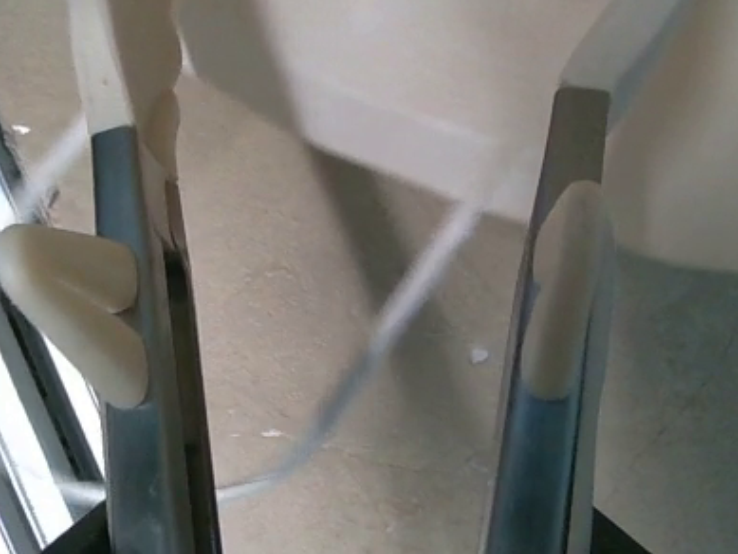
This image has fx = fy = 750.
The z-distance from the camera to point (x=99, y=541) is 77mm.
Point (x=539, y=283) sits 81mm from the camera.
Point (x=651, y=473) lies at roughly 201mm from the camera.
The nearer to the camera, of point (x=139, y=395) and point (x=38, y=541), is point (x=139, y=395).
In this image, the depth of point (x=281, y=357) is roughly 191mm.
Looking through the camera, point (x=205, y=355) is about 190mm away.
